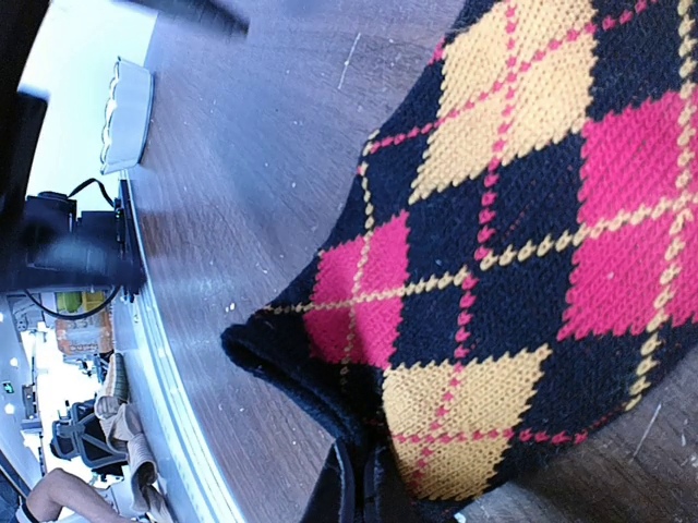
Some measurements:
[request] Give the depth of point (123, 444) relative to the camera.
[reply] around 546 millimetres
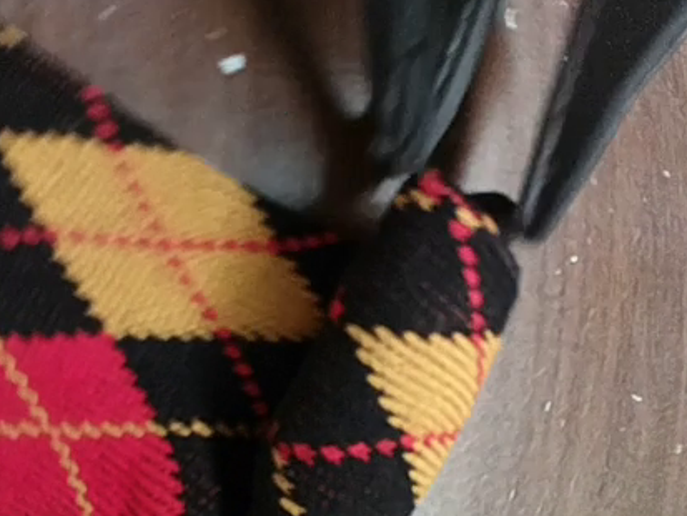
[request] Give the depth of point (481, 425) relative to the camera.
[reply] around 117 millimetres
